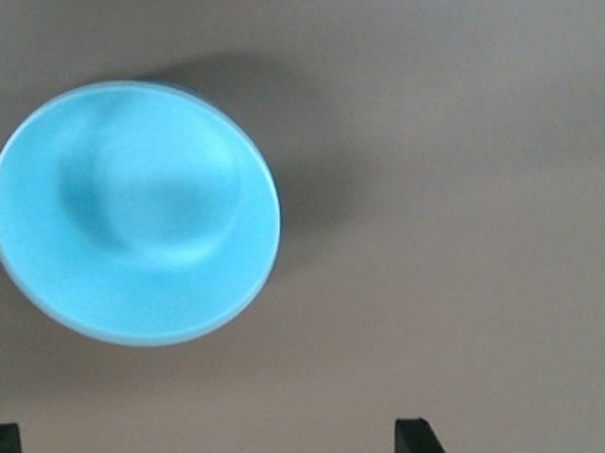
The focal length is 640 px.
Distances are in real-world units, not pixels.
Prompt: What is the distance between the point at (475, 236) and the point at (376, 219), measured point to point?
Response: Around 5.1 centimeters.

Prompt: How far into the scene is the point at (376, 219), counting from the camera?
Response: That's 31.9 centimeters.

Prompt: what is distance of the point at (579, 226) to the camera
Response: Maybe 32.7 centimeters.

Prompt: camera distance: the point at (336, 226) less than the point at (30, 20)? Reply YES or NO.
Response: NO

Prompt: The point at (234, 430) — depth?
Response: 37.8 centimeters or so.

